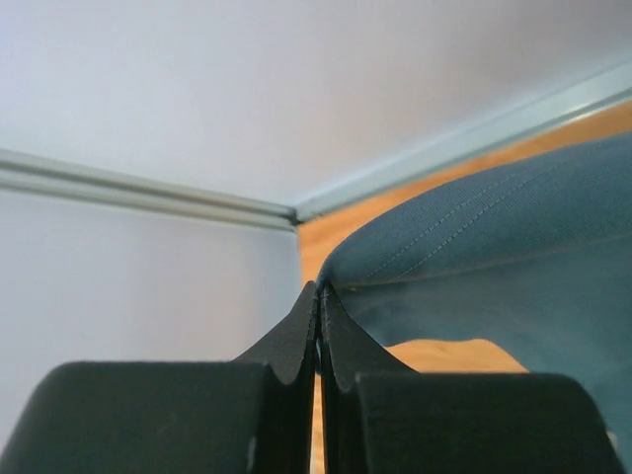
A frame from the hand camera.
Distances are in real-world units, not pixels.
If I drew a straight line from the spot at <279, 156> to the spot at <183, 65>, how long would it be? 16.0 centimetres
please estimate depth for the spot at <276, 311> 54.3 centimetres
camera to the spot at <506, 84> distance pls 30.5 centimetres
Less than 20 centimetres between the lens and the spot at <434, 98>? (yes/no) No
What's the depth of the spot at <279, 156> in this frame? 40.7 centimetres
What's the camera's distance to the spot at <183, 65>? 25.7 centimetres
